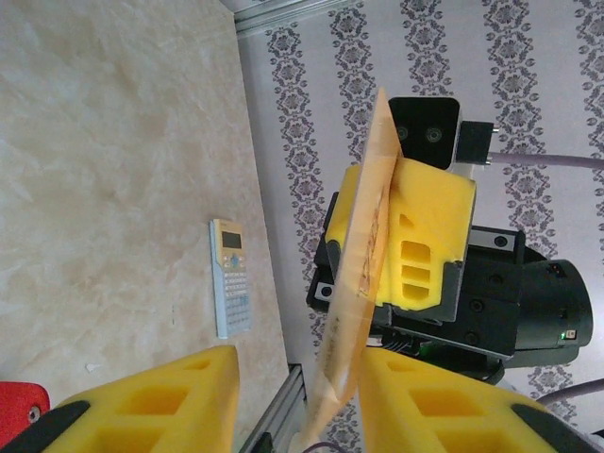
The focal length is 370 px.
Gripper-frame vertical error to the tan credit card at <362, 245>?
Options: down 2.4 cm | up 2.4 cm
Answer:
up 2.4 cm
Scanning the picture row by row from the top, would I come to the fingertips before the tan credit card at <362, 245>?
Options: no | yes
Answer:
no
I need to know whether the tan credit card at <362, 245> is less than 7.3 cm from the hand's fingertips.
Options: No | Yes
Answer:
Yes
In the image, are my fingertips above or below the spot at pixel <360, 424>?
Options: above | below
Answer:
above
